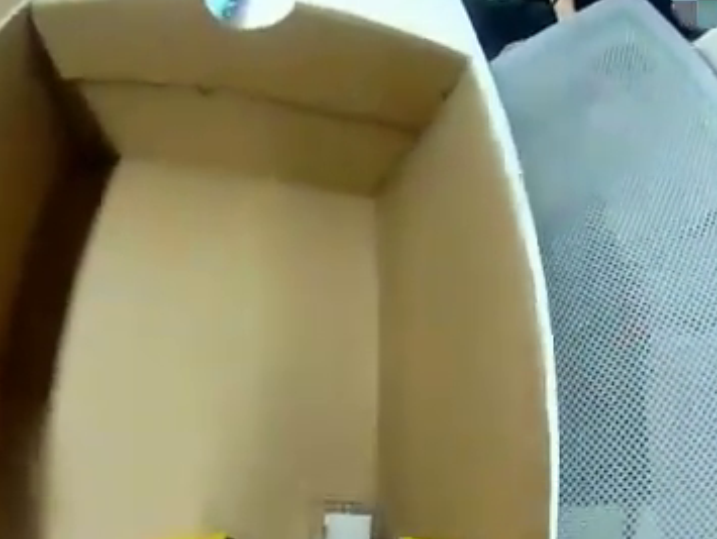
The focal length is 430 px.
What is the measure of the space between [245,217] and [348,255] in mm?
48

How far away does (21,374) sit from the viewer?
114mm

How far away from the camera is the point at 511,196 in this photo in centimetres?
10.5

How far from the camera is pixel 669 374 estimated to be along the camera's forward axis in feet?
0.618

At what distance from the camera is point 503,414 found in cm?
9.2

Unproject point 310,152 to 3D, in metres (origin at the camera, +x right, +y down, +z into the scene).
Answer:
(-0.019, -0.050, 0.176)

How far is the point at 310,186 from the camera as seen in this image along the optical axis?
194 millimetres

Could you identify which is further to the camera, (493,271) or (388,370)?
(388,370)

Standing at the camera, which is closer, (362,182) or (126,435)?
(126,435)

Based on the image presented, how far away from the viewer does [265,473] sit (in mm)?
134

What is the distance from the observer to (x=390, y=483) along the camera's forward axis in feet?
0.445

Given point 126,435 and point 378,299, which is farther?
point 378,299

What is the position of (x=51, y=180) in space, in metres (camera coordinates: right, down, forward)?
(-0.121, -0.042, 0.138)

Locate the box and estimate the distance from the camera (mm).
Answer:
[235,321], 155 mm

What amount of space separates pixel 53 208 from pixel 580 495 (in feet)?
0.943

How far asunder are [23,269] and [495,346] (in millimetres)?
161

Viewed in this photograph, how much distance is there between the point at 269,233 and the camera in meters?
0.178

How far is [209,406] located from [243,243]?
0.225ft
